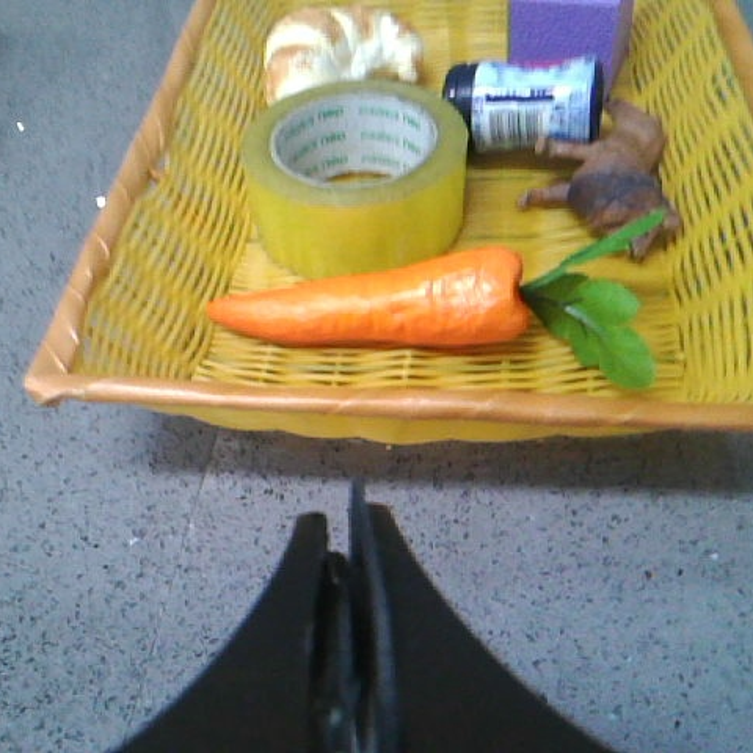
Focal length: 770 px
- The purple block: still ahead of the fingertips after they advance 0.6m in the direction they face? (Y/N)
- N.
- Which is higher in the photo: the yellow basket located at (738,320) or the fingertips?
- The yellow basket located at (738,320).
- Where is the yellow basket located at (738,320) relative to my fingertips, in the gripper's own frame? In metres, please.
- Right by 0.156m, down by 0.023m, forward by 0.196m.
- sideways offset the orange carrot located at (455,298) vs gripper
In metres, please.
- Right by 0.047m.
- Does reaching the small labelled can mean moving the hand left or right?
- Right.
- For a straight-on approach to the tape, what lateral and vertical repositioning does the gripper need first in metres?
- Right by 0.008m, up by 0.021m.
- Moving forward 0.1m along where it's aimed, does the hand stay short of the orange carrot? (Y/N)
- Y.
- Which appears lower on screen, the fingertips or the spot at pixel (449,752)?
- The spot at pixel (449,752).
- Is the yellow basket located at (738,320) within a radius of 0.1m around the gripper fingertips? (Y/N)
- N.
